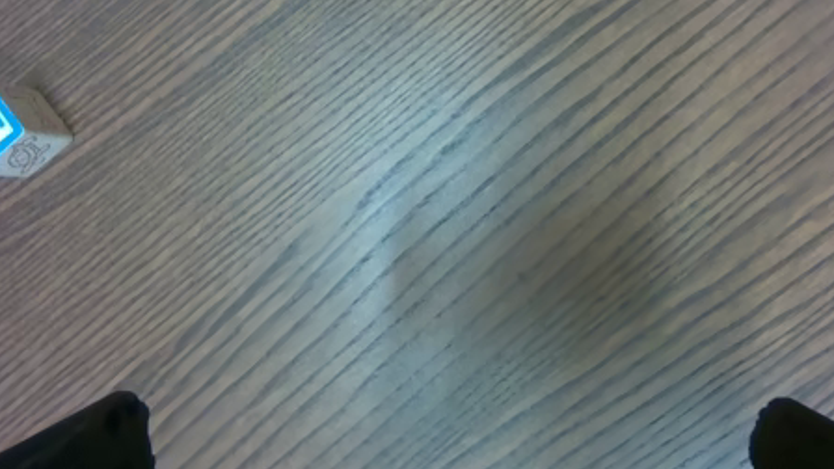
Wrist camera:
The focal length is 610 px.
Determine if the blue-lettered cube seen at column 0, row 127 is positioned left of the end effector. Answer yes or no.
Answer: yes
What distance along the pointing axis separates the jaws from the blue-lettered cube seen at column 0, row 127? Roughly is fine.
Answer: 17 cm
